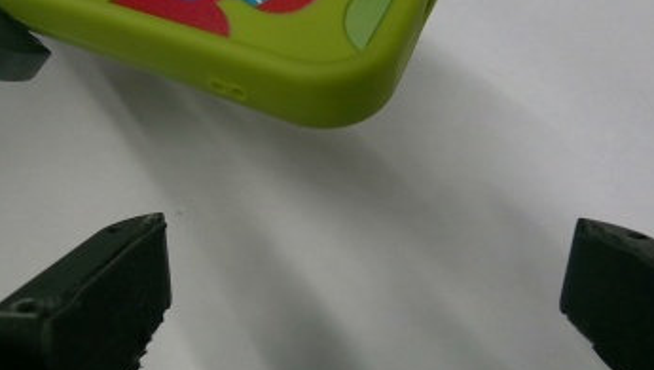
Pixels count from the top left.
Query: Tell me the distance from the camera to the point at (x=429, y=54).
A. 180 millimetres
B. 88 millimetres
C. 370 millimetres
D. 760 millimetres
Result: A
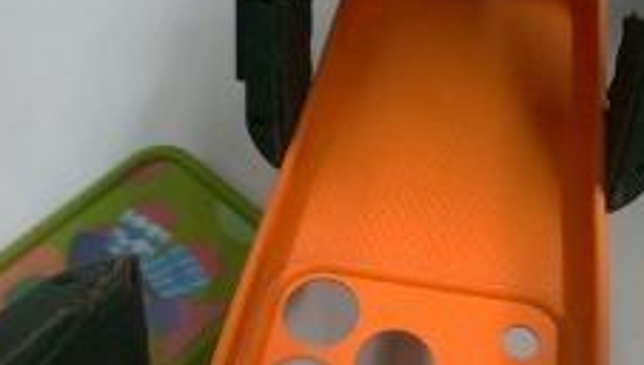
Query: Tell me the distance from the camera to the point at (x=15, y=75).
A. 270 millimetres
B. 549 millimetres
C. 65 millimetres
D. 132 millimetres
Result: A
